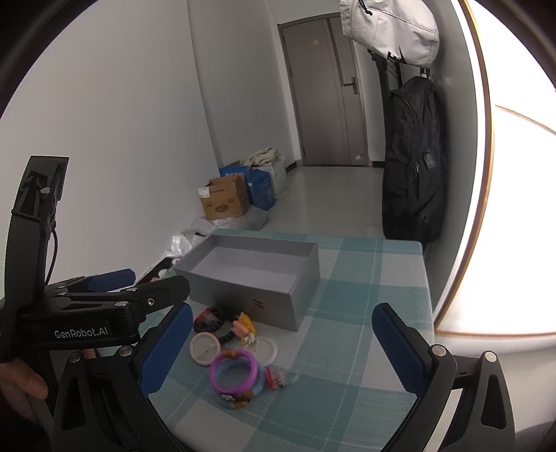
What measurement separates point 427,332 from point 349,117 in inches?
97.51

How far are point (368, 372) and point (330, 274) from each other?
16.0cm

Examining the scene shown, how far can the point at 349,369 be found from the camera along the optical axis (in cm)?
17.7

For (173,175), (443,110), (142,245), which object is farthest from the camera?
(173,175)

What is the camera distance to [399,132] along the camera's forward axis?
36.8 cm

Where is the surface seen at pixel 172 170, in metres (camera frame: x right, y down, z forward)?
(-0.652, -0.415, 1.091)

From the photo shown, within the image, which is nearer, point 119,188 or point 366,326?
point 366,326

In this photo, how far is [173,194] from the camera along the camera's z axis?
3.700 feet

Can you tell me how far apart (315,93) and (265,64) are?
67.5cm

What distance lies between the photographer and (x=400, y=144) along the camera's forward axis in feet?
1.25

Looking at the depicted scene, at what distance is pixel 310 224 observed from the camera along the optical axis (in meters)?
1.33

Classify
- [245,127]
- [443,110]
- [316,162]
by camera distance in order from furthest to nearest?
1. [316,162]
2. [245,127]
3. [443,110]

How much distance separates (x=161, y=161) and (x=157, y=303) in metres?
1.20

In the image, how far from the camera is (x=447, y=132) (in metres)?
0.33

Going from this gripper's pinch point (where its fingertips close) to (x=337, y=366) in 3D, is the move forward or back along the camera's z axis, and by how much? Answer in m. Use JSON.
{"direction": "forward", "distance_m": 0.054}

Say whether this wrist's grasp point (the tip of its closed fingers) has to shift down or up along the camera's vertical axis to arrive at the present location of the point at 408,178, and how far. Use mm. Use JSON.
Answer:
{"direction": "up", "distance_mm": 177}

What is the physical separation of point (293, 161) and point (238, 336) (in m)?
2.61

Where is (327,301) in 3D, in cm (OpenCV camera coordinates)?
(5.6, 7.7, 26.3)

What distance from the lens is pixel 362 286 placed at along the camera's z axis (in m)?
0.27

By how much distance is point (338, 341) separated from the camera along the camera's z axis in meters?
0.21

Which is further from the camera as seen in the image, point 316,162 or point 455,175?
point 316,162

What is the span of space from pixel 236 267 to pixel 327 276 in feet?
0.51

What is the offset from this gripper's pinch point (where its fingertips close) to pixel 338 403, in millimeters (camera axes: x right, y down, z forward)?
(49, 109, 19)

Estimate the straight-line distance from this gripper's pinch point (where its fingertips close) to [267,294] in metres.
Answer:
0.09

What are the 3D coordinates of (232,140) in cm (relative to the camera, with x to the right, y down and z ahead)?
(-40.2, -80.8, 154.4)

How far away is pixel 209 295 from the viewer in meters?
0.27

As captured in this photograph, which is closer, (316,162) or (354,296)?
(354,296)
